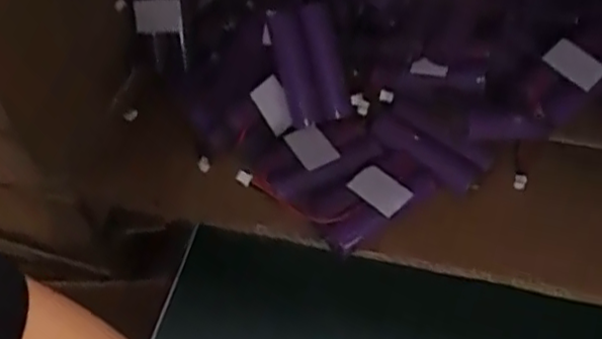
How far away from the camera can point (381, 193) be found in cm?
35.6

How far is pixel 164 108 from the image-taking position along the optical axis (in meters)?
0.421

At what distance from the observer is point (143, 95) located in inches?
17.05

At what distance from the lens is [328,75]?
38.9cm

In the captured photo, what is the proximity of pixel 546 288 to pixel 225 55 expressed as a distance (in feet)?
0.754

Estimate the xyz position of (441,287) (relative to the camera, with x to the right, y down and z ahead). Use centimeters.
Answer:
(7.3, 6.1, 35.8)

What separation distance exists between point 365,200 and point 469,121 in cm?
7.2

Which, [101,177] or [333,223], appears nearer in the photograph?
[333,223]

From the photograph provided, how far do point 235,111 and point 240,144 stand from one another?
22 mm

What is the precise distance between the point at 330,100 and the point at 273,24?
0.054 metres

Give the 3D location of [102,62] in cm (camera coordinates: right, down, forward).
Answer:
(-13.2, -7.1, 46.2)

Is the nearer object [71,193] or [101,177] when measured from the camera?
[101,177]

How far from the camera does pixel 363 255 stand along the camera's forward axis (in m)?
0.364

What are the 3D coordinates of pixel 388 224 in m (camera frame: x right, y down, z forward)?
(0.044, 0.028, 0.352)

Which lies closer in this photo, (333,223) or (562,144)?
(333,223)

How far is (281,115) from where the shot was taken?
0.393 metres

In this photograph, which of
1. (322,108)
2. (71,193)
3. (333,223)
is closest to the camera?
(333,223)

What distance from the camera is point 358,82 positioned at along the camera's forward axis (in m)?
0.389

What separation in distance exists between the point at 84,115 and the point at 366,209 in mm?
241

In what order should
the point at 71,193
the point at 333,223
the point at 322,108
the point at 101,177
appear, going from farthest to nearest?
the point at 71,193 → the point at 101,177 → the point at 322,108 → the point at 333,223

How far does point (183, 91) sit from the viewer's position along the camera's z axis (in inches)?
16.71

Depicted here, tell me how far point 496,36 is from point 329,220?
16.1cm

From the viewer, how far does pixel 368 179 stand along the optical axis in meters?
0.362
